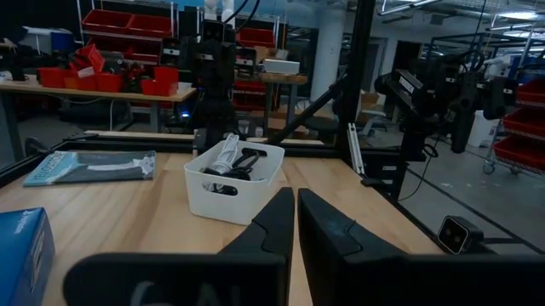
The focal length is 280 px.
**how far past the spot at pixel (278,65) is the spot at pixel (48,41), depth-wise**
5.8 ft.

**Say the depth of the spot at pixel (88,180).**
1.8 ft.

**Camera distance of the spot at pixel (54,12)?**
12.3 ft.

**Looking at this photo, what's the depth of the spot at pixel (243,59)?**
1.8 ft.

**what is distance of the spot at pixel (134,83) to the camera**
7.4 ft.

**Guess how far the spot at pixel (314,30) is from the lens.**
13.9 ft.

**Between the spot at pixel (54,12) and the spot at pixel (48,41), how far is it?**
1.4 ft.

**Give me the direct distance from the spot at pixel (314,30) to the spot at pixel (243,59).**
13.6 ft.

